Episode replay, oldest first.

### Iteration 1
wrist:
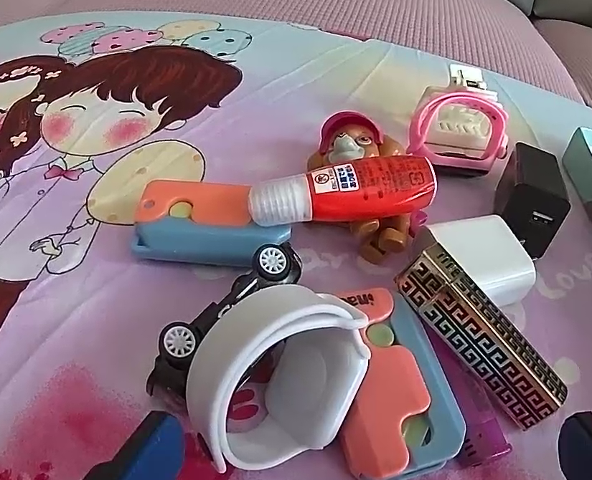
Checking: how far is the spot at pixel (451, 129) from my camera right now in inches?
The spot at pixel (451, 129) sits about 10.7 inches away.
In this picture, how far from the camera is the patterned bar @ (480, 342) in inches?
About 5.7 inches from the camera.
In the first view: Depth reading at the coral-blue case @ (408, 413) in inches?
It's 5.1 inches away.

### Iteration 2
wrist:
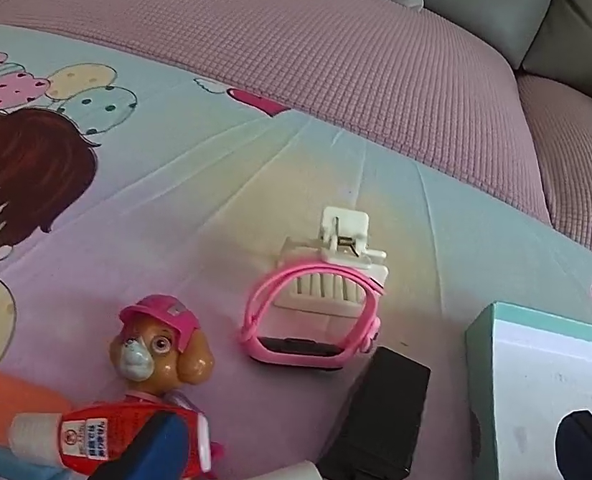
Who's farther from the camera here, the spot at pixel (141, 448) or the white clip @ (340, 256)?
Probably the white clip @ (340, 256).
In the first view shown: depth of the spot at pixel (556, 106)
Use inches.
It's about 13.2 inches away.
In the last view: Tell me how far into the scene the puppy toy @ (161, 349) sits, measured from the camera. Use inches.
About 6.4 inches from the camera.
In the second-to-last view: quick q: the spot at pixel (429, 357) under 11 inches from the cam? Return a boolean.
True
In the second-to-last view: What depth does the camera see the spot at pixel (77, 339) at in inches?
Roughly 6.2 inches from the viewpoint.
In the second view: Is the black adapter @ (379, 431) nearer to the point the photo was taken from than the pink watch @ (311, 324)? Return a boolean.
True
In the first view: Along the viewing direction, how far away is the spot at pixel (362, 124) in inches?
Maybe 8.5 inches.
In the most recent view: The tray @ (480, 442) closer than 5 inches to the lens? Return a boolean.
False
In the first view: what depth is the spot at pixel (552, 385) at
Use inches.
Maybe 5.3 inches.
